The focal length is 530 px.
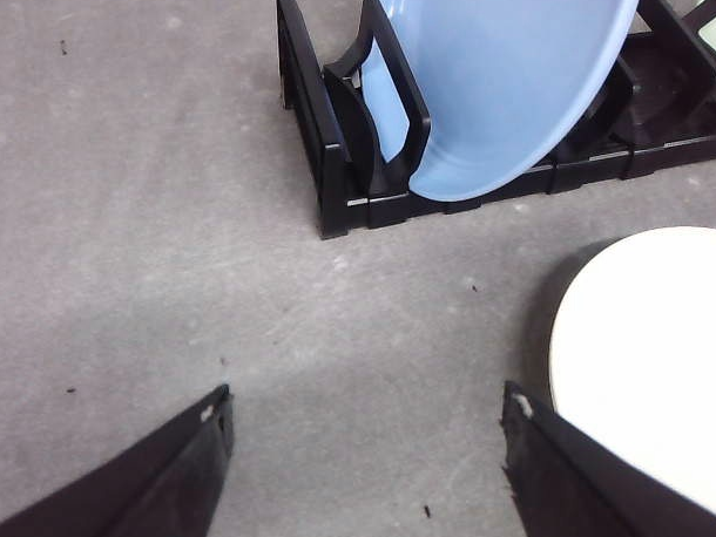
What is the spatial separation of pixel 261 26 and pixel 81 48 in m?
0.128

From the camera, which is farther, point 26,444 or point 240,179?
point 240,179

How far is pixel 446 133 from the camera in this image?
322mm

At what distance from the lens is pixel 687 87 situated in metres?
0.315

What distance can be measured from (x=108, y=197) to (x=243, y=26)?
0.176m

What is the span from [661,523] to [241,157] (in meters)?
0.318

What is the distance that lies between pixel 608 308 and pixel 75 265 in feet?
0.980

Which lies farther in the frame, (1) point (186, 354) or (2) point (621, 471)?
(1) point (186, 354)

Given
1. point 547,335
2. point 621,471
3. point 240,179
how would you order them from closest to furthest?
point 621,471
point 547,335
point 240,179

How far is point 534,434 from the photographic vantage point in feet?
0.336

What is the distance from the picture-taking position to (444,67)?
0.329 m

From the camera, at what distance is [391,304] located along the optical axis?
30.5cm

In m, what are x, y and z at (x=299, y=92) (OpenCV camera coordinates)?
(-0.034, -0.104, 0.316)

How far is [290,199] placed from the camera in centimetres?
33.5

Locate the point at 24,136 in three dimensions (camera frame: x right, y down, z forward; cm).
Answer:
(-21.0, -8.3, 34.3)

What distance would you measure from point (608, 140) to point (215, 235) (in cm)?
25.4

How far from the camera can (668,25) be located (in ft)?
1.044

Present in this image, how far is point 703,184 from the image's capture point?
0.366m

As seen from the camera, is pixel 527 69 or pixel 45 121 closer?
pixel 527 69

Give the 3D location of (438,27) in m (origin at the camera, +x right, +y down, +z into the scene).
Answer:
(0.051, -0.152, 0.337)

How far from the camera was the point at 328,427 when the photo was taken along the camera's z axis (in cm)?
26.9

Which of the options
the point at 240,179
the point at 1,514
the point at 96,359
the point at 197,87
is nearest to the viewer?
the point at 1,514

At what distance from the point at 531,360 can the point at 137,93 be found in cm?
30.7
